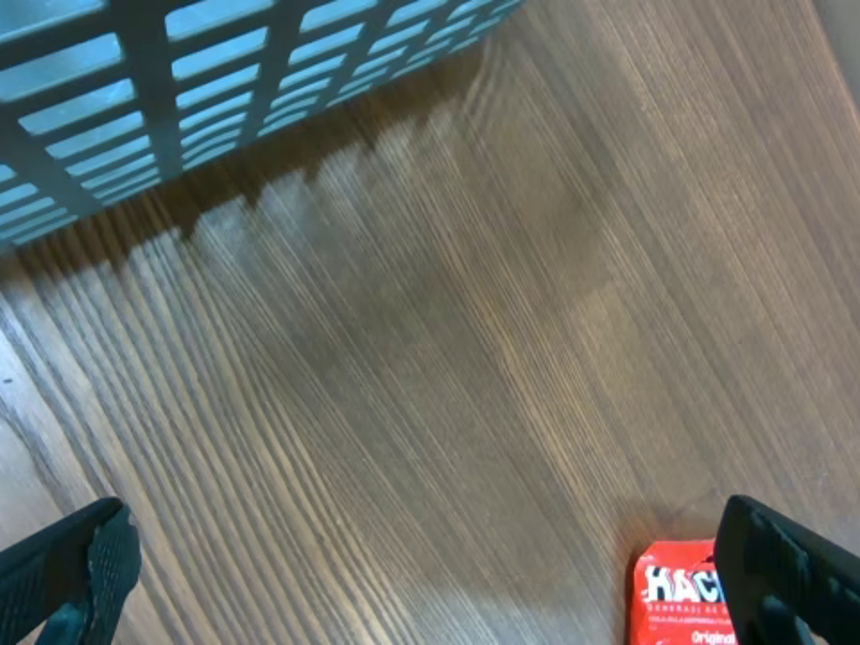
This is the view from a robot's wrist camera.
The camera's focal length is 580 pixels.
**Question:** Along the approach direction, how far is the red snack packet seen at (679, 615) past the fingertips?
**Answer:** About 171 millimeters along the axis.

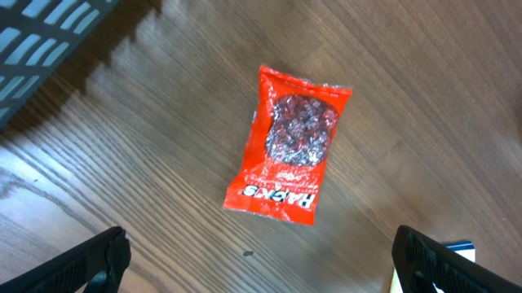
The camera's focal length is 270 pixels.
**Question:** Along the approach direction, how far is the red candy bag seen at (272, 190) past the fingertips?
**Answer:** About 176 millimeters along the axis.

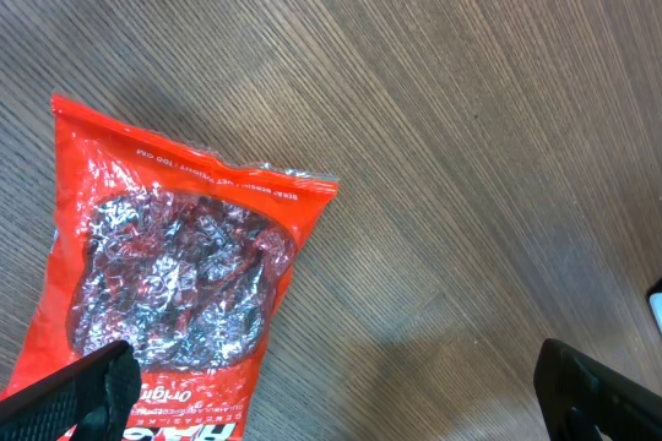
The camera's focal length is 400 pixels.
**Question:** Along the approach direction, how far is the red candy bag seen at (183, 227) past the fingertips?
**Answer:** About 67 millimeters along the axis.

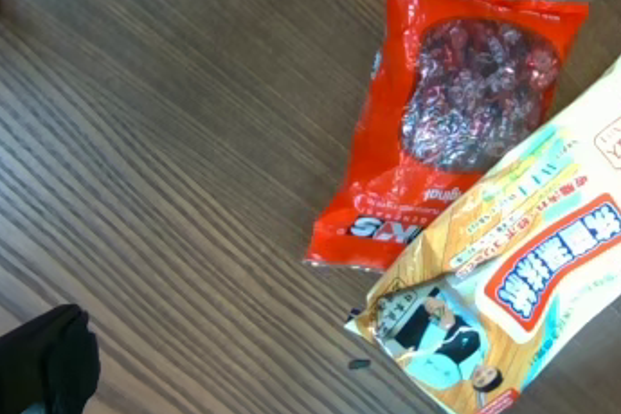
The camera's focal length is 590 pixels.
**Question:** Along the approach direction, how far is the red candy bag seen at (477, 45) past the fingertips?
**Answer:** About 195 millimeters along the axis.

